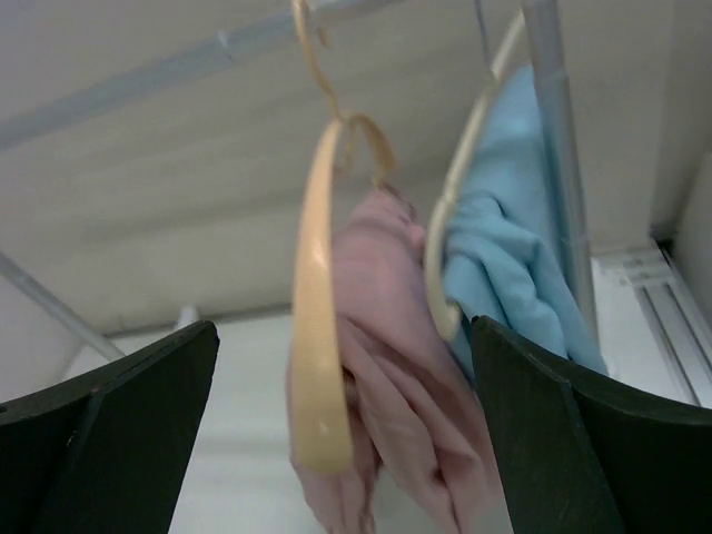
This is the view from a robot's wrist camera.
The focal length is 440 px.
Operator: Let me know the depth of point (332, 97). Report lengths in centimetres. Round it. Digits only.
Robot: 55
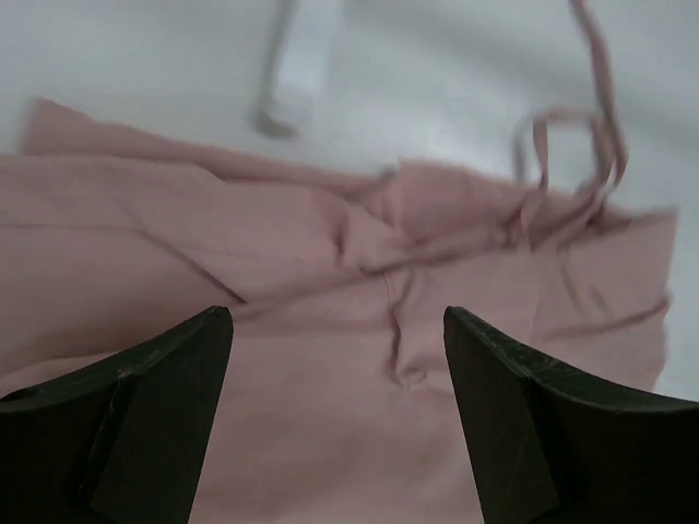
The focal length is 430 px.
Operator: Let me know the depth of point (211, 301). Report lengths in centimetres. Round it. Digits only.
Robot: 27
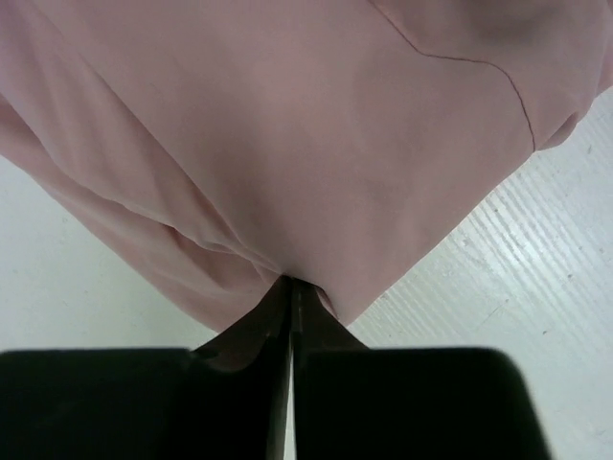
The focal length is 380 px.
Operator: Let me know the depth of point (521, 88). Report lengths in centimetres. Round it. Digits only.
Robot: 15
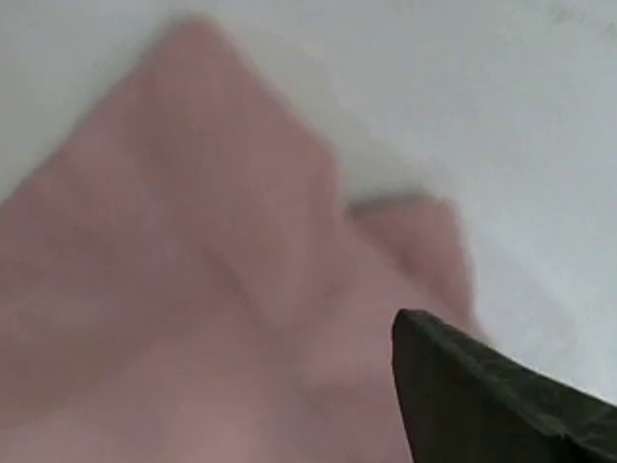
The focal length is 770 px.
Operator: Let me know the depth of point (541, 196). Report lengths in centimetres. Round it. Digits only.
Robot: 26
